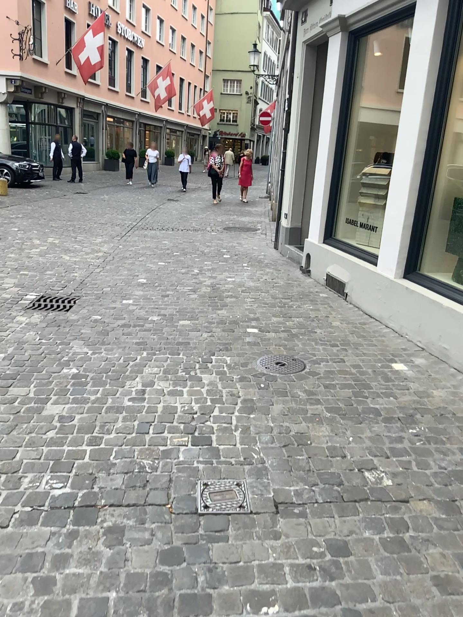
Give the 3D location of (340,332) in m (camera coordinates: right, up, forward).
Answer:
(0.90, -0.25, 4.20)

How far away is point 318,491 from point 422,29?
134 inches

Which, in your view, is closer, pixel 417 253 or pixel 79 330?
pixel 79 330

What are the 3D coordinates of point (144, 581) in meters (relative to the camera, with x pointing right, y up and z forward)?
(-0.28, -0.91, 1.66)

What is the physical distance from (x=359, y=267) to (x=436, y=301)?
1.10 meters

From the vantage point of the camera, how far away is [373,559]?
1.78 meters

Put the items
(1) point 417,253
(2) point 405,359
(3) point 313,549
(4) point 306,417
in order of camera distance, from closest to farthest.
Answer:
(3) point 313,549, (4) point 306,417, (2) point 405,359, (1) point 417,253

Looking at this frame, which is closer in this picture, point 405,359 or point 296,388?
point 296,388

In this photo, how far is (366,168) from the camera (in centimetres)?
480

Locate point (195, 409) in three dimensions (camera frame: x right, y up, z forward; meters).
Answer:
(-0.19, -0.59, 2.81)

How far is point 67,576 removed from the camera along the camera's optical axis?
1.67 meters

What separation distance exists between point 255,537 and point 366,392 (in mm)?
1466

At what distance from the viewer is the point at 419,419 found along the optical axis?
2.79 m

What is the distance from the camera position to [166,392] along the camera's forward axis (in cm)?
300

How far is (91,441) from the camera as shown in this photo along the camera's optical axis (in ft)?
8.05

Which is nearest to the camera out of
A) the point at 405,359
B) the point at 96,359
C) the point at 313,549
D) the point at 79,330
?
the point at 313,549

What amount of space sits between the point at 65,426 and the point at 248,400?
1.01m

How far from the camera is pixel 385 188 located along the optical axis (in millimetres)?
4414

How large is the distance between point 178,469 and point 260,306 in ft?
8.91

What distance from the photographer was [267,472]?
7.46 feet

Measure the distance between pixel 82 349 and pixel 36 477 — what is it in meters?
1.52

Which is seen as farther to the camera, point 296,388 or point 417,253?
point 417,253

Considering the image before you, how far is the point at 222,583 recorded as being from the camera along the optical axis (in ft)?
5.46
